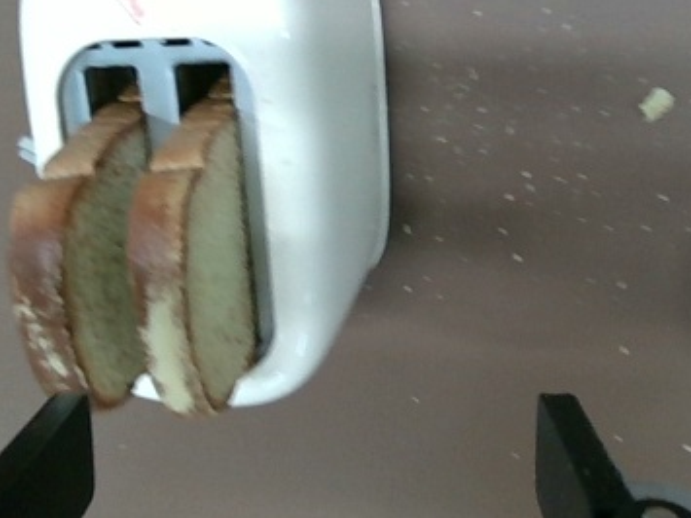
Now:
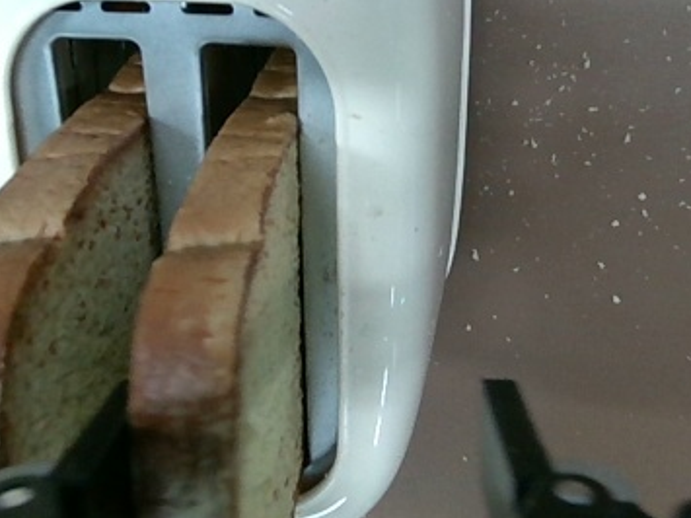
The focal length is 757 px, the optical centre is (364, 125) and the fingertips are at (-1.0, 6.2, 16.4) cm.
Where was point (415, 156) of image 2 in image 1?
[310, 126]
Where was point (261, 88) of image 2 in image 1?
[215, 92]
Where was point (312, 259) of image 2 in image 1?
[249, 196]
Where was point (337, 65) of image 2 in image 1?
[254, 70]
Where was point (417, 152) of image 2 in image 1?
[311, 124]
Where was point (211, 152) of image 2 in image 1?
[178, 125]
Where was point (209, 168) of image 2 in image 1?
[175, 132]
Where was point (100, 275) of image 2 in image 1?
[115, 204]
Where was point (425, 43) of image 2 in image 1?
[309, 54]
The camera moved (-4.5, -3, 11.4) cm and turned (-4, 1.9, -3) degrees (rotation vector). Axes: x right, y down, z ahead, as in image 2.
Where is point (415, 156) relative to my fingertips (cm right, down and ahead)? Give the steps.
Same point in image 1: (310, 126)
Lens distortion: small
Without the rotation = (310, 126) rotated by (4, -1.9, 3) degrees = (286, 70)
Disparity in x = 286 − 415 = -129 px
Pixels from centre = 286 − 364 = -78 px
Depth = (focal length × move right − pixels from centre × move ahead) ÷ disparity = (757 × (-4.5) − (-78) × 11.4) ÷ (-129) = (-3406.5 − (-889.2)) ÷ (-129) = -2517.3 ÷ (-129) = 19.5 cm
Right of the camera = (x − centre x) × depth ÷ focal length = (415 − 364) × 19.5 ÷ 757 = 1.3 cm
Down from the camera = (y − centre y) × depth ÷ focal length = (156 − 125) × 19.5 ÷ 757 = 0.8 cm
Offset = (right, down, depth) − fingertips = (1.3, 0.8, 19.5) − (-1.0, 6.2, 16.4) = (2.3, -5.4, 3.1) cm
If I closed now, would that point be between the fingertips? no
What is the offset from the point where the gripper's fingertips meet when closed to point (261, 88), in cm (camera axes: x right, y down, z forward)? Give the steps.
Same point in image 1: (215, 92)
Lens distortion: small
Without the rotation = (215, 92) rotated by (4, -1.9, 3) degrees = (191, 30)
Disparity in x = 191 − 261 = -70 px
Pixels from centre = 191 − 364 = -173 px
Depth = (focal length × move right − pixels from centre × move ahead) ÷ disparity = (757 × (-4.5) − (-173) × 11.4) ÷ (-70) = (-3406.5 − (-1972.2)) ÷ (-70) = -1434.3 ÷ (-70) = 20.5 cm
Right of the camera = (x − centre x) × depth ÷ focal length = (261 − 364) × 20.5 ÷ 757 = -2.8 cm
Down from the camera = (y − centre y) × depth ÷ focal length = (88 − 125) × 20.5 ÷ 757 = -1.0 cm
Offset = (right, down, depth) − fingertips = (-2.8, -1.0, 20.5) − (-1.0, 6.2, 16.4) = (-1.8, -7.2, 4.1) cm
If I closed now, would that point be between the fingertips? no
